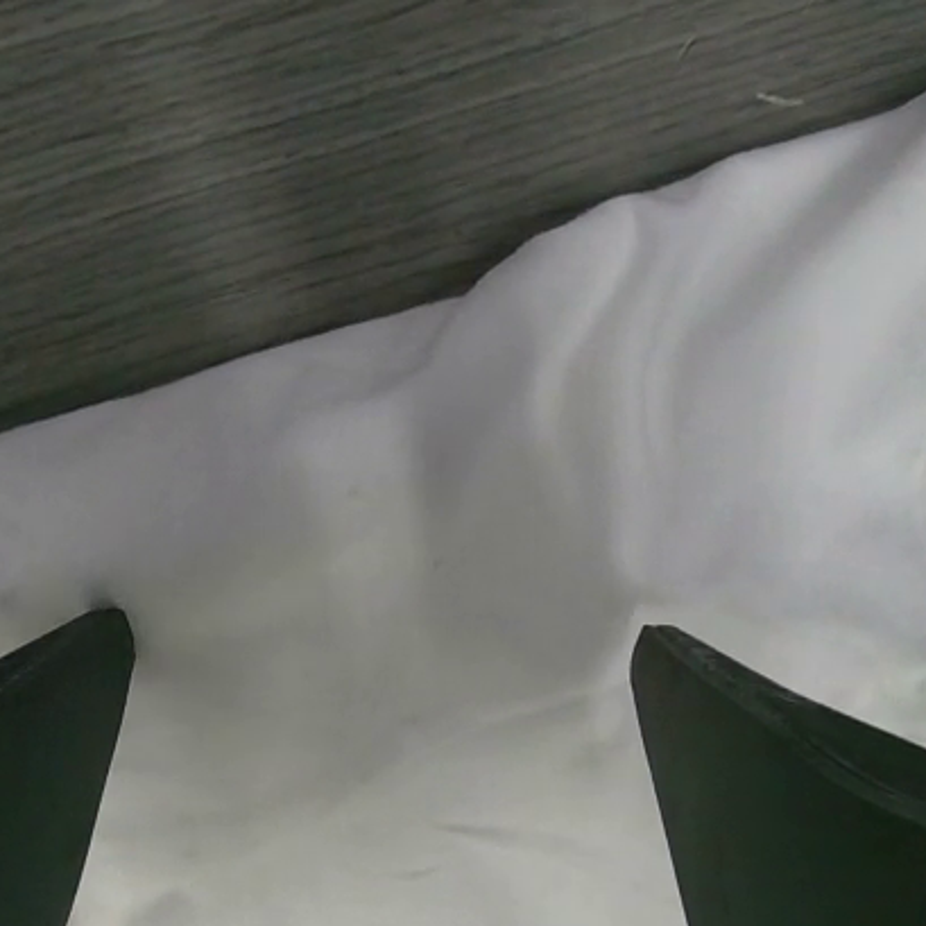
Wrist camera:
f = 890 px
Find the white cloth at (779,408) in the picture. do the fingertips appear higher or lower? lower
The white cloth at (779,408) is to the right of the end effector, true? yes
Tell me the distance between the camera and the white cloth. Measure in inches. 6.3 in
